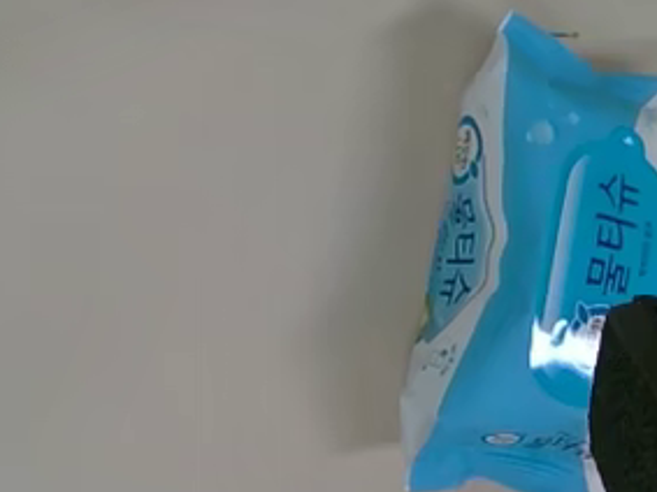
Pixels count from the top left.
[request] The wipes pack at (560, 270) is how far from the camera?
[reply] 257 millimetres
[request] What's the z-distance of point (470, 242) from the camera?
[reply] 282 millimetres
[request] Measure the straight-line distance from point (156, 156) to point (523, 117).
[reply] 114 millimetres
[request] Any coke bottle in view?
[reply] Nope
